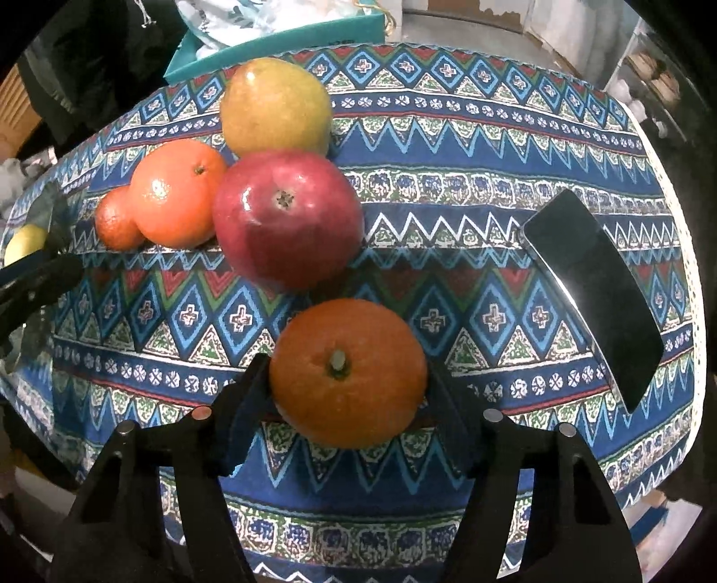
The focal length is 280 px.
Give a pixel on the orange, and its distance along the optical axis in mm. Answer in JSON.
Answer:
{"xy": [346, 373], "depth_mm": 88}

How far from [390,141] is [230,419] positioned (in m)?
0.186

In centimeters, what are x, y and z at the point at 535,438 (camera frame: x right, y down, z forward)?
(5.8, 4.6, 6.1)

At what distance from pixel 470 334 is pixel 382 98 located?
0.180 meters

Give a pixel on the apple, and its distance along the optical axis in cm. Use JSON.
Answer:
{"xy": [286, 219], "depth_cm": 10.2}

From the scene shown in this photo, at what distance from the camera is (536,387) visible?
123 millimetres

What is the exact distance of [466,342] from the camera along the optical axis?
0.136 meters

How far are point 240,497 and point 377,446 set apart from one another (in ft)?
0.264

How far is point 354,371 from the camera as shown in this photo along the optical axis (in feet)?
0.290

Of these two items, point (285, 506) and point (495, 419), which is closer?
point (495, 419)

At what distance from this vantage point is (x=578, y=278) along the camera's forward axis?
128mm

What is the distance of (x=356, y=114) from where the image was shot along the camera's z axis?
17.7 centimetres

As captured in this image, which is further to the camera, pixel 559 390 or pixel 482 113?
pixel 482 113

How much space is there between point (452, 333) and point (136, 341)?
19.6cm

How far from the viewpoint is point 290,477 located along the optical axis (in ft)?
0.379

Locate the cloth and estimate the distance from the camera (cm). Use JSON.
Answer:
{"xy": [448, 147], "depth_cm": 16.8}

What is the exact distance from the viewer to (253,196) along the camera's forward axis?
0.332 ft

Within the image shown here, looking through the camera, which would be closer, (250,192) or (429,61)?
(250,192)

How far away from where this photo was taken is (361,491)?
0.109 meters

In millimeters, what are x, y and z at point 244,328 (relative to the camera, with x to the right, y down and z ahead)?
(-58, 21, 148)
